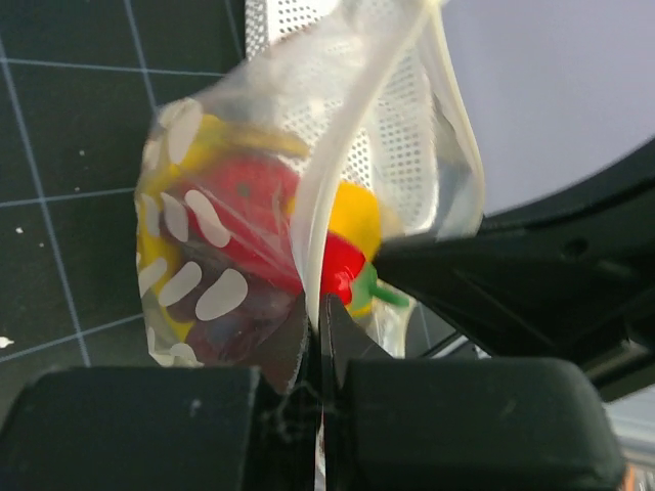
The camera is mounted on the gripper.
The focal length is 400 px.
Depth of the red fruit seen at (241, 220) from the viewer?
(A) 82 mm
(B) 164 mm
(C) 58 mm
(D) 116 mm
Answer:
(B) 164 mm
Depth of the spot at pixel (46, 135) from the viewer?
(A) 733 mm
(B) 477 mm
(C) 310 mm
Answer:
(C) 310 mm
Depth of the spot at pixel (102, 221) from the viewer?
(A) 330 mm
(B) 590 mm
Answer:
(A) 330 mm
